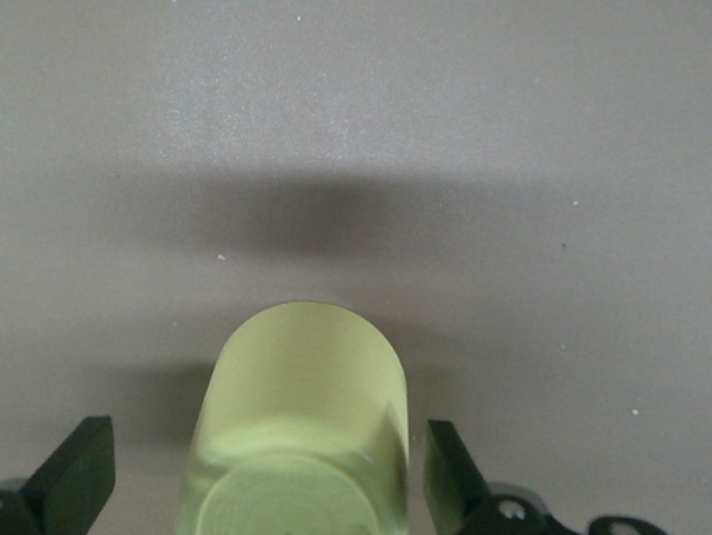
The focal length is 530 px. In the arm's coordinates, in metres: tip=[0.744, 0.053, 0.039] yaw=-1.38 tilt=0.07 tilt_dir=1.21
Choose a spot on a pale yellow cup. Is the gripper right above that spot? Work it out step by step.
Pale yellow cup: at (295, 480)
Spot straight below the gripper: (274, 432)
Error right in the image: about 0.011 m
Error up in the image: about 0.008 m (measured in the arm's xy plane; from this camera angle, the point appears below the landing spot)
Image right, in the arm's axes = (cos(yaw), sin(yaw)) = (cos(-1.38), sin(-1.38)) = (0.190, -0.982)
Image up, in the arm's axes = (-sin(yaw), cos(yaw)) = (0.982, 0.190)
Move = error right * image right + error up * image up = 0.011 * (0.190, -0.982) + 0.008 * (0.982, 0.190) = (0.010, -0.009) m
New position = tip + move = (0.744, 0.053) + (0.010, -0.009) = (0.754, 0.044) m
Distance to move = sqrt(0.010^2 + (-0.009)^2) = 0.013 m
Lined up (within 0.02 m)? 0.013 < 0.02, so yes
